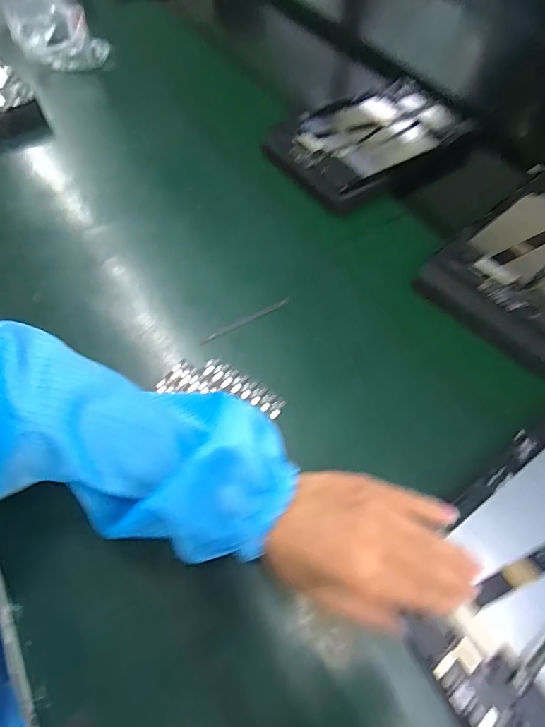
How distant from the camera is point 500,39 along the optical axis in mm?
1083

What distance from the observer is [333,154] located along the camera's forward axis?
0.49 m

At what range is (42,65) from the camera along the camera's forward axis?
0.64m

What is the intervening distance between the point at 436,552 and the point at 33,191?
1.787 feet

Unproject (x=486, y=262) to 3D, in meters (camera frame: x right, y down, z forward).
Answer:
(0.214, -0.102, 0.408)

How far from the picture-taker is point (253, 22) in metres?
1.09

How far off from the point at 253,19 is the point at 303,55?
162mm

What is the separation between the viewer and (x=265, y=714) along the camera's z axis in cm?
24.9

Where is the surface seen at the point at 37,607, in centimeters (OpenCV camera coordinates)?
(-15.8, 16.4, 27.4)

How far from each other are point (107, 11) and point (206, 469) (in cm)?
108.6

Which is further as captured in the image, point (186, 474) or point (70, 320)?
point (70, 320)

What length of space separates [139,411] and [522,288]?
1.180 ft

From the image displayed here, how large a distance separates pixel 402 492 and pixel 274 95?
3.991 ft

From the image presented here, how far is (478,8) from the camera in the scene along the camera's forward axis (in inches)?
39.68

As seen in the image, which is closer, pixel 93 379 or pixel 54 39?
pixel 93 379

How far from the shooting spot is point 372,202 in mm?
487

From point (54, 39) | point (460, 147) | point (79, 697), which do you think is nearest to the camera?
point (79, 697)

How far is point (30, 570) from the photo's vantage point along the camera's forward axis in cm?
28.3

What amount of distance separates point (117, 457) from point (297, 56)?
4.086 feet

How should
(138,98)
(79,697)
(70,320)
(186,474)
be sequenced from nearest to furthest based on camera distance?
(186,474) → (79,697) → (70,320) → (138,98)

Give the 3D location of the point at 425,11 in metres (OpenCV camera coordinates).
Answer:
(0.379, -0.873, 1.009)

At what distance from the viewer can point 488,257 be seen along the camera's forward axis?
0.41 meters

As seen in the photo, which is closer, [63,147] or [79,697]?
[79,697]
